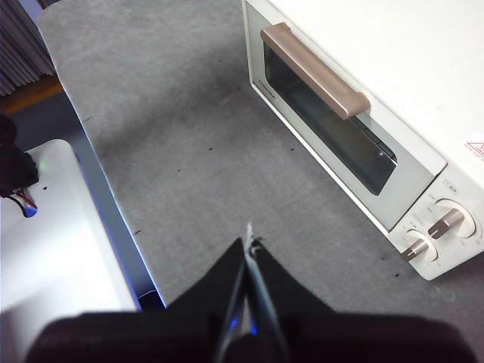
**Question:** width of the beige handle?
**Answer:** ~1.0 in

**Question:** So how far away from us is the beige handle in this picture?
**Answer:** ~12.3 in

